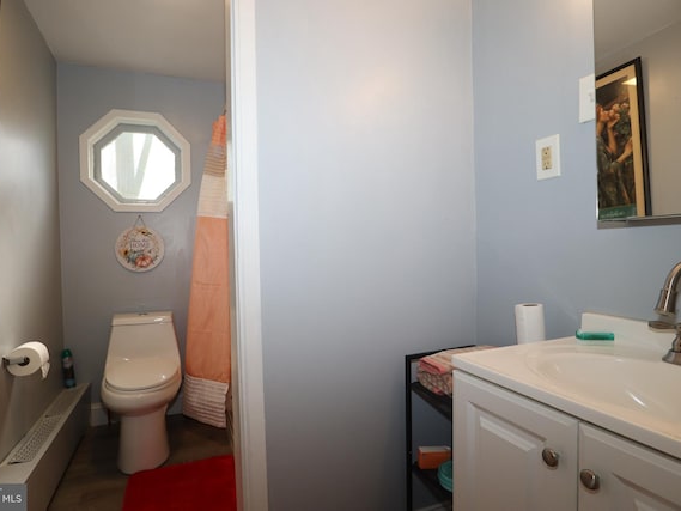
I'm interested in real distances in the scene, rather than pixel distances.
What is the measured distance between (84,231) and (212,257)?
1.02 meters

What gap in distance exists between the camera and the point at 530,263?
1.25 metres

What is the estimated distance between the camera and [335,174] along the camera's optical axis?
4.11 ft

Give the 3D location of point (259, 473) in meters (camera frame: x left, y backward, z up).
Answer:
(0.27, -1.14, -0.72)

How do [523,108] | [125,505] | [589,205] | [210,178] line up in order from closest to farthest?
[589,205]
[523,108]
[125,505]
[210,178]

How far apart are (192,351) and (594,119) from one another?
232 cm

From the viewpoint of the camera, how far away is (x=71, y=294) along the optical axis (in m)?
2.34

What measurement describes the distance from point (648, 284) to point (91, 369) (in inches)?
120

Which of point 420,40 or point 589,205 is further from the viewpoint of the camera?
point 420,40

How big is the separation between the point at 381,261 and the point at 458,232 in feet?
1.24

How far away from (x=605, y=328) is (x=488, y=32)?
3.79ft

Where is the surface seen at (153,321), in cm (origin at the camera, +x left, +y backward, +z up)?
(128, -232, -45)

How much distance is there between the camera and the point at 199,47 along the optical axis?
2.29m

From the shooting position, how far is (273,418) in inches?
46.0

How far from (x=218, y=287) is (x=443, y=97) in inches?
65.6

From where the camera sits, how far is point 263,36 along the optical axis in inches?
45.0

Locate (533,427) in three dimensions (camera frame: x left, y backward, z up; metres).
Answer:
(-0.37, -0.68, -0.33)

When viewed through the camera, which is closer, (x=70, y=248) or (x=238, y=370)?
(x=238, y=370)

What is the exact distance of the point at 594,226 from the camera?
105 cm

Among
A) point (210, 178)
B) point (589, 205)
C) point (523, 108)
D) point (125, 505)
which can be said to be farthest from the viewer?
point (210, 178)

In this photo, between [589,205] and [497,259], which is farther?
[497,259]

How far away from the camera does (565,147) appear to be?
43.6 inches

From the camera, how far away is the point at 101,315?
7.92 ft
